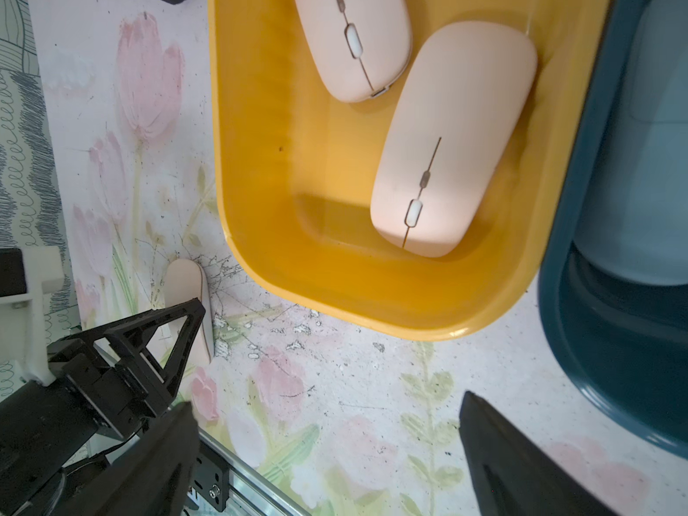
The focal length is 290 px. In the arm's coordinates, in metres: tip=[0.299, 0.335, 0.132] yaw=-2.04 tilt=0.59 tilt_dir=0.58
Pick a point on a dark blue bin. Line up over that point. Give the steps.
Dark blue bin: at (652, 347)
Going straight down, the gripper lands at: (416, 302)
Offset right in the picture ≈ 0.106 m
Offset up in the picture ≈ 0.005 m, after correcting for the viewing angle (in raw pixels, the point is below the landing spot)
Picture right, in the arm's axes = (cos(yaw), sin(yaw)) = (cos(-2.04), sin(-2.04)) = (-0.452, -0.892)
Picture up, in the arm's axes = (-sin(yaw), cos(yaw)) = (0.892, -0.452)
Move = offset right × picture right + offset up × picture up = 0.106 × (-0.452, -0.892) + 0.005 × (0.892, -0.452) = (-0.043, -0.097) m
Goal = tip + move = (0.299, 0.335) + (-0.043, -0.097) = (0.256, 0.238) m
Distance to move = √((-0.043)² + (-0.097)²) = 0.106 m
Lined up before the move (within 0.02 m)? 0.106 ≥ 0.02, so no
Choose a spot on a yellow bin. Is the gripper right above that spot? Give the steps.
Yellow bin: at (297, 144)
Going straight down, the gripper lands at: (416, 302)
Offset right in the picture ≈ -0.087 m
Offset up in the picture ≈ 0.098 m
Picture right, in the arm's axes = (cos(yaw), sin(yaw)) = (cos(-2.04), sin(-2.04)) = (-0.452, -0.892)
Picture up, in the arm's axes = (-sin(yaw), cos(yaw)) = (0.892, -0.452)
Move = offset right × picture right + offset up × picture up = -0.087 × (-0.452, -0.892) + 0.098 × (0.892, -0.452) = (0.127, 0.033) m
Goal = tip + move = (0.299, 0.335) + (0.127, 0.033) = (0.426, 0.368) m
Distance to move = √(0.127² + 0.033²) = 0.131 m
Lined up (within 0.02 m)? 0.131 ≥ 0.02, so no
